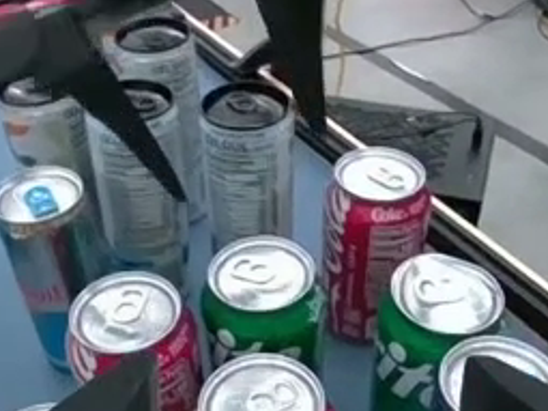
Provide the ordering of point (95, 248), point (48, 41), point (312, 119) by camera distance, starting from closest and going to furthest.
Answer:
point (48, 41) → point (312, 119) → point (95, 248)

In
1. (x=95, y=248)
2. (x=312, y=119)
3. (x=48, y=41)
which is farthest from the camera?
(x=95, y=248)

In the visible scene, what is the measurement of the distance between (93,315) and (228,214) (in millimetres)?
131

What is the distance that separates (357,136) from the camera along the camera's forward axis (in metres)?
1.183

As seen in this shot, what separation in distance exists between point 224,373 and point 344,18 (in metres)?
2.832

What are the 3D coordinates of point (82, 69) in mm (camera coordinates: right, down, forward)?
(-75, -52, 275)

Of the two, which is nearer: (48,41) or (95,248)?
(48,41)

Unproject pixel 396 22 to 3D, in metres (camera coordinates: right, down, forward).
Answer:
(0.503, -0.744, 2.942)

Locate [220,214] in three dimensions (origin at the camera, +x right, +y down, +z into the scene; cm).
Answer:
(-3.4, 0.6, 44.5)

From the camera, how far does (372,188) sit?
0.412 metres

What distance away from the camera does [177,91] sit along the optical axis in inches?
19.64

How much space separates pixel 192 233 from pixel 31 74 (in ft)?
1.024

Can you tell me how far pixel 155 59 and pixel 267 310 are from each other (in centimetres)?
22.1

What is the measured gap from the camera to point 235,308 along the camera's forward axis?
1.126ft

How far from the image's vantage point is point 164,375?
0.325 m

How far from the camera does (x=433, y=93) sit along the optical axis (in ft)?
8.081

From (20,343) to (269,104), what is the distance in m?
0.242

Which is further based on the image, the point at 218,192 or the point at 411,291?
the point at 218,192

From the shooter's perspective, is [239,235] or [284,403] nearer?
[284,403]

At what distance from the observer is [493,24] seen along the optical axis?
288.3 cm

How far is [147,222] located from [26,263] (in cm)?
8.6

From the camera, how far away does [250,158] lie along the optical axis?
41.1 cm

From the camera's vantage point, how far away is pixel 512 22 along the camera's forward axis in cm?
289.4
